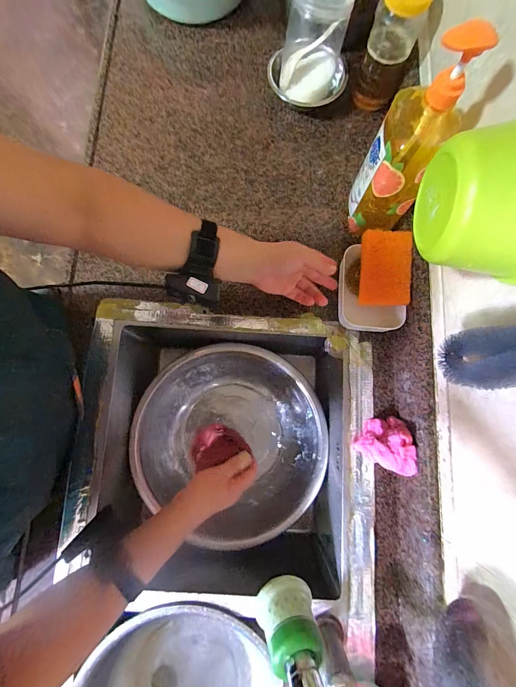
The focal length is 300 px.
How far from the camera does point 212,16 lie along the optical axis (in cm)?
63.7

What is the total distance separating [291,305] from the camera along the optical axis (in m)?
0.55

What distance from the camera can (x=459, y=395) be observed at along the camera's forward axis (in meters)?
0.40

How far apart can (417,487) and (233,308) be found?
0.40m

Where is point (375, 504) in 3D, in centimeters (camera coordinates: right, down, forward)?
(19.2, 26.3, 49.6)

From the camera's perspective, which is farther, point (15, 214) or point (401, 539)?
point (401, 539)

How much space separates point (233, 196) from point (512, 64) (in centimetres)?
42.1

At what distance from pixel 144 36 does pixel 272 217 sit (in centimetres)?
50.6

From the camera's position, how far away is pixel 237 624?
1.511 feet

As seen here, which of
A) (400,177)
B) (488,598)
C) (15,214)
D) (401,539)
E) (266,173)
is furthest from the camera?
(266,173)

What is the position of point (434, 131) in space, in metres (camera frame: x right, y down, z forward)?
(0.231, -0.278, 0.397)

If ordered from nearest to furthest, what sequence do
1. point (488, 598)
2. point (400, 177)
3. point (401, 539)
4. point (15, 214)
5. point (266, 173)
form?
point (15, 214), point (488, 598), point (400, 177), point (401, 539), point (266, 173)

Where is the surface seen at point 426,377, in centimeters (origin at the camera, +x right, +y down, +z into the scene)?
(25.3, 5.1, 45.6)

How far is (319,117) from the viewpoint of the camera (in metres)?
0.62

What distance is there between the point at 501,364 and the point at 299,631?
0.941ft

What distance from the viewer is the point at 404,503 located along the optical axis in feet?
1.58

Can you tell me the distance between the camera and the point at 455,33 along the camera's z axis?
305 mm

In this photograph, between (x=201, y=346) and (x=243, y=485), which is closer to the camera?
(x=243, y=485)

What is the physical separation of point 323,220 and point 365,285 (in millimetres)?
163

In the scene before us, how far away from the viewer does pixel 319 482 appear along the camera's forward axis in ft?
1.95

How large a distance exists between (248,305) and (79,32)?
1.95 m

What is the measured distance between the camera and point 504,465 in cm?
32.0

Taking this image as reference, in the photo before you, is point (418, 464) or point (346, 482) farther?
point (346, 482)
